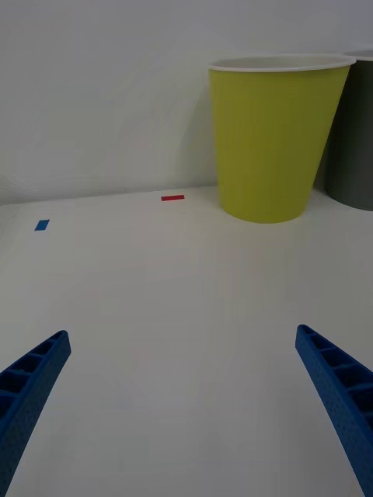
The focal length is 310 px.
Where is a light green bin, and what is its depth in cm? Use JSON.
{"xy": [272, 140], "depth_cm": 41.7}
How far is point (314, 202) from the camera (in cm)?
57.4
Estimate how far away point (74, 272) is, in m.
0.43
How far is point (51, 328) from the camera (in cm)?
34.3
